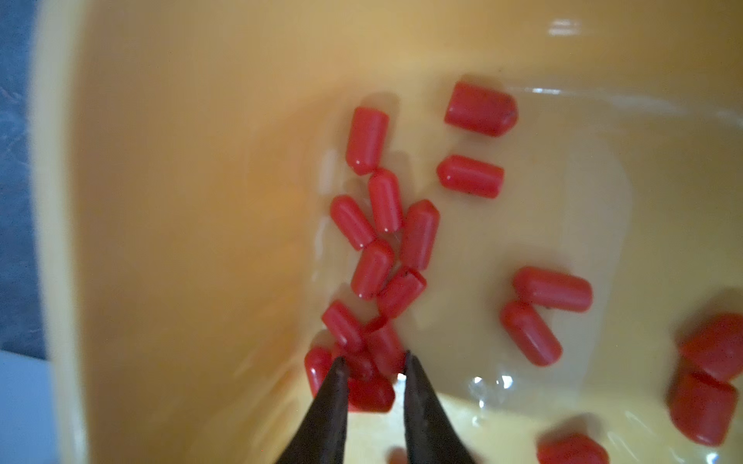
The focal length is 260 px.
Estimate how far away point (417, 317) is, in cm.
9.1
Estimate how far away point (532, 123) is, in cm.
7.5
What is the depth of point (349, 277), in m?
0.09
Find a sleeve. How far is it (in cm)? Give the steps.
Location: (370, 394)
Opposite edges: (371, 378), (371, 412)
Apparent size = 412 − 378 = 34 px
True size ≈ 1.2 cm
Depth = focal length × true size ÷ apparent size = 260 × 1.2 ÷ 34 = 9.2 cm
